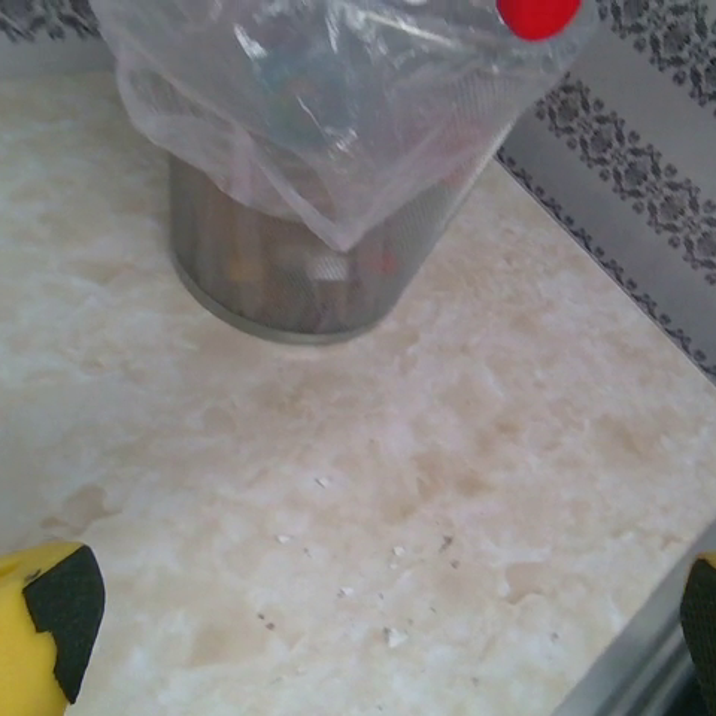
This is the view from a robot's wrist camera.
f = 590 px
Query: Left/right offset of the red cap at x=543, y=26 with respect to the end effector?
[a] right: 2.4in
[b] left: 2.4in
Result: a
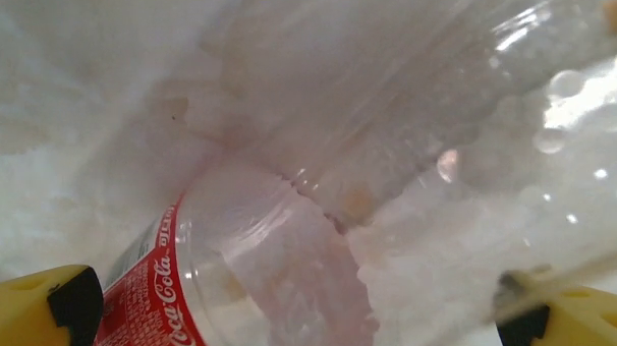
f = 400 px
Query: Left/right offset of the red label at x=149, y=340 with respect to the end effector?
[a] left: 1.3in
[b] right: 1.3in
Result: a
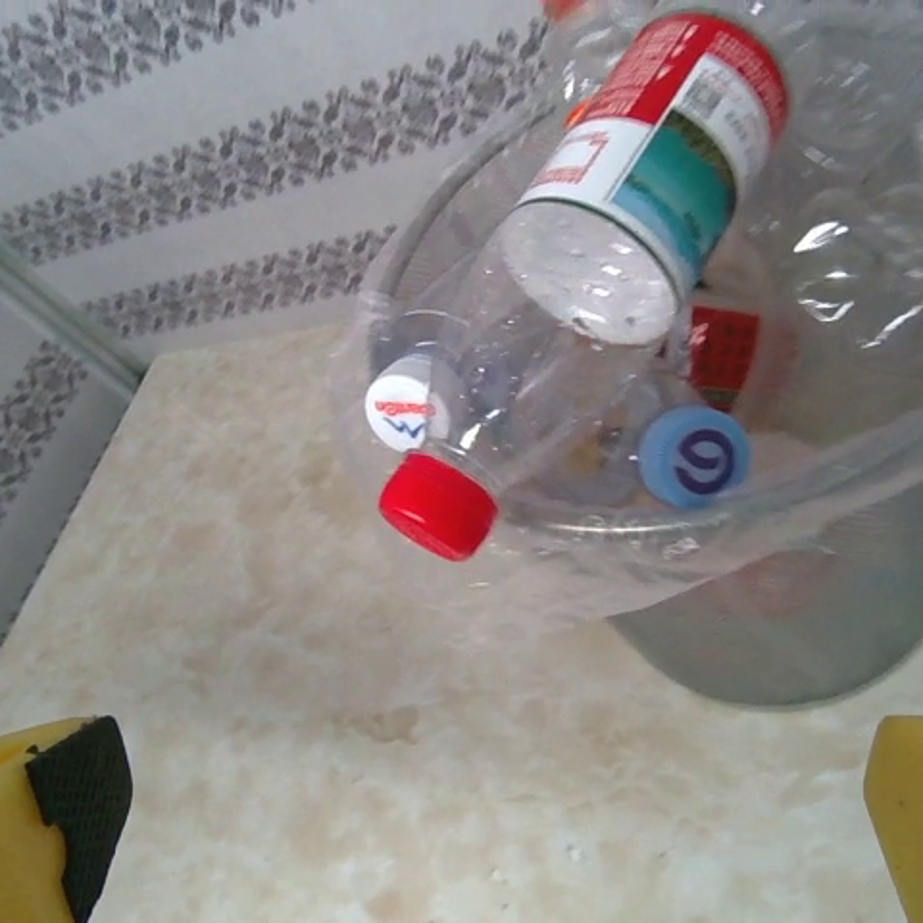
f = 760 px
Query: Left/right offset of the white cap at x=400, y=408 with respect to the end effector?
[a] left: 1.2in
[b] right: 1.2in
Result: a
